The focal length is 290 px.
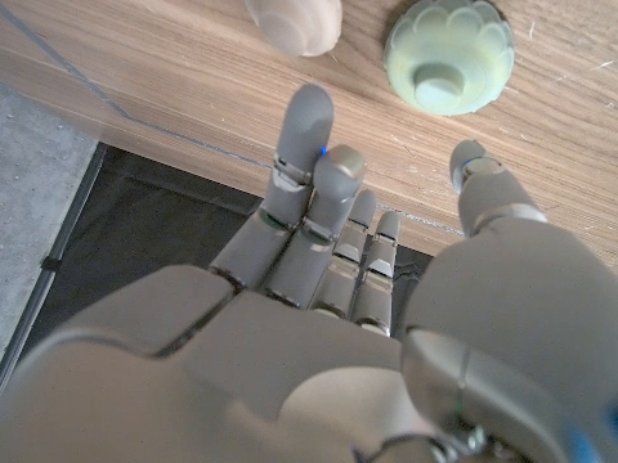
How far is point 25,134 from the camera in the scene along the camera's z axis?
598 millimetres

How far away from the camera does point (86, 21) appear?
0.26 meters

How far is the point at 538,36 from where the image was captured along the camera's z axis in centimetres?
12.0

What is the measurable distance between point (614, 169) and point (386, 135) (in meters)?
0.17

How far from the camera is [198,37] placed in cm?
22.5

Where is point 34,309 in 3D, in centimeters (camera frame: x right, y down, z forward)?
(-57.3, 15.5, 70.4)

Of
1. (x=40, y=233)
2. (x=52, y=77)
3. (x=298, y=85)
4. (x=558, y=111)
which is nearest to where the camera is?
(x=558, y=111)

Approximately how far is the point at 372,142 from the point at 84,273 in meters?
0.72

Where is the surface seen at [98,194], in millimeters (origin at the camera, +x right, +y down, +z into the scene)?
(-464, -74, 732)

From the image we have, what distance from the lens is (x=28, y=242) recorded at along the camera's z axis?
66.9cm

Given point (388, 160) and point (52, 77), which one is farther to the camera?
point (52, 77)

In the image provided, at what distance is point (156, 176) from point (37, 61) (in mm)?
347

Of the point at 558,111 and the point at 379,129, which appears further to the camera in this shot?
the point at 379,129

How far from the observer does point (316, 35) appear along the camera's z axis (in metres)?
0.14

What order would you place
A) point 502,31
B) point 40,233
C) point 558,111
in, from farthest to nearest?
point 40,233 → point 558,111 → point 502,31

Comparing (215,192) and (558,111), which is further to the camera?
(215,192)

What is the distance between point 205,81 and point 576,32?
0.889ft

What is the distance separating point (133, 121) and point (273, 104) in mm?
314

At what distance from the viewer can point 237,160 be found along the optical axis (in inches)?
18.96

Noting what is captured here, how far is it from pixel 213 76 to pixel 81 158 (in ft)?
2.00

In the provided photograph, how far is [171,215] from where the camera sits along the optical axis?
0.71 metres

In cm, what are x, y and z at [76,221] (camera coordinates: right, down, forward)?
(-50.5, -1.8, 72.7)

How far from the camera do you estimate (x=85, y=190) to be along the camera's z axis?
736 mm
